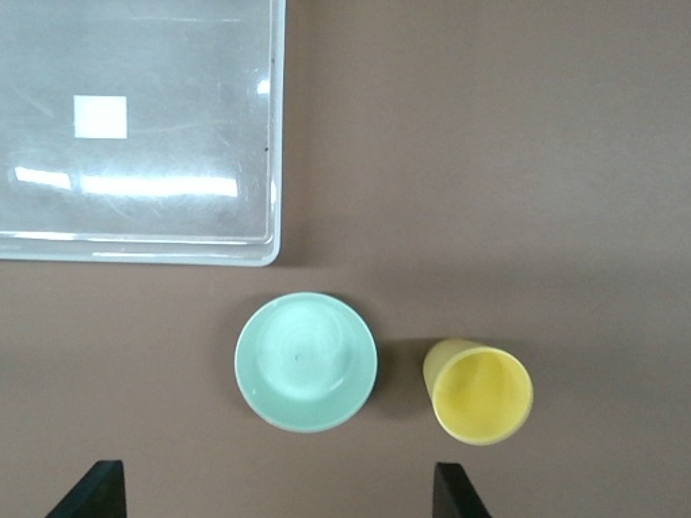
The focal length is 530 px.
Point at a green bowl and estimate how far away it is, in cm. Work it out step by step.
Pixel: (305, 350)
Edges: (235, 362), (377, 362)
Apparent size = 377 - 235 = 142 px
Real size ~ 12.3 cm
Distance from the camera = focal length * real size / apparent size = 530 * 12.3 / 142 = 45.9 cm
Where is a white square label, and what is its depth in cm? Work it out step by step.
Pixel: (98, 115)
Edges: (75, 117), (126, 117)
Apparent size = 126 - 75 = 51 px
Real size ~ 4.5 cm
Distance from the camera = focal length * real size / apparent size = 530 * 4.5 / 51 = 46.8 cm
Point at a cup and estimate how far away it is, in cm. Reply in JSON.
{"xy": [480, 389], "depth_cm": 45.9}
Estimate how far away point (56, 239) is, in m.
0.472
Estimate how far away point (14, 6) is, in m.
0.445
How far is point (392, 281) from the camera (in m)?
0.478
